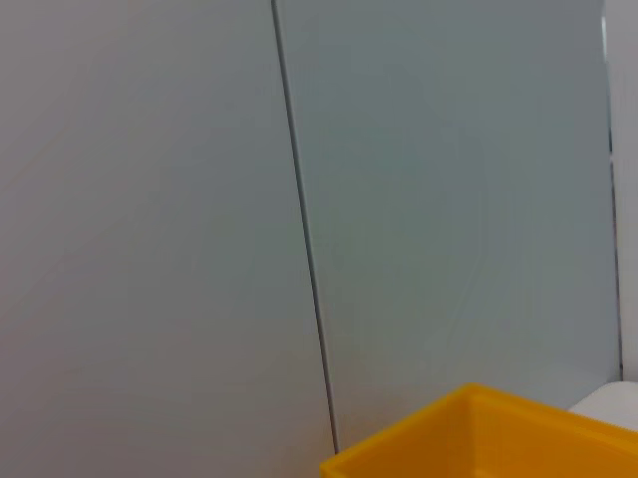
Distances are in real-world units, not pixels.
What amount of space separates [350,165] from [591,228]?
338 millimetres

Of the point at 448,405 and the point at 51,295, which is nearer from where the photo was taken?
the point at 51,295

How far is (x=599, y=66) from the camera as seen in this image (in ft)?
2.05

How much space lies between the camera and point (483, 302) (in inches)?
20.68

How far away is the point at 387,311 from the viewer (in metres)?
0.45

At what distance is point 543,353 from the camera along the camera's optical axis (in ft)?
1.93

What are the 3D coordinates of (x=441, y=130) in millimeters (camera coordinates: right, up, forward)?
(101, 88, 478)

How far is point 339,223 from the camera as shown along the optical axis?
41.9cm

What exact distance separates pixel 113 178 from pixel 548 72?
1.396 feet

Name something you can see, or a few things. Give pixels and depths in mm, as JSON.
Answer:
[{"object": "trash can", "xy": [479, 438], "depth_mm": 417}]

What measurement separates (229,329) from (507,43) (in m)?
0.35

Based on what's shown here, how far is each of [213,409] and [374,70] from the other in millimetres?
254

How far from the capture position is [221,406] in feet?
1.22

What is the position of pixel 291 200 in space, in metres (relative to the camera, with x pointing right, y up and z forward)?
(-0.013, 0.027, 0.393)

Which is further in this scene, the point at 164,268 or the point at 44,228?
the point at 164,268

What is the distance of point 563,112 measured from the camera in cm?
58.6

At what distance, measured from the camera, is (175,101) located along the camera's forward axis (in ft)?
1.12

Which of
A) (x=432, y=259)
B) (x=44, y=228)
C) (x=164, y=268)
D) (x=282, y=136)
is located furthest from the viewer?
(x=432, y=259)
